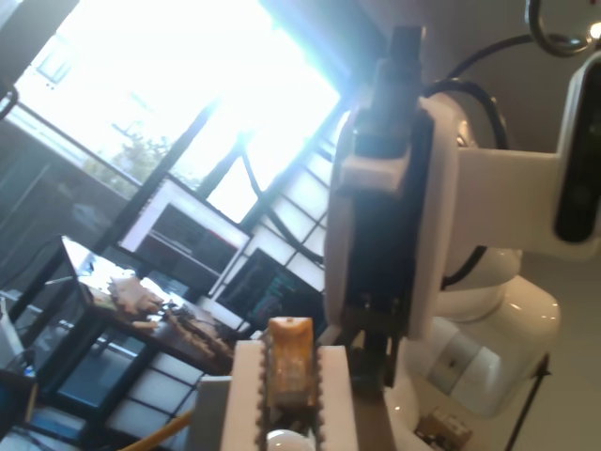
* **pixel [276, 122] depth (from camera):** 3.083 m
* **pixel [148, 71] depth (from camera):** 2.770 m
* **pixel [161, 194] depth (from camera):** 2.486 m
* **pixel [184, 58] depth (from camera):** 2.821 m
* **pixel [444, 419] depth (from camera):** 2.439 m
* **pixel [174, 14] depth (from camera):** 2.763 m
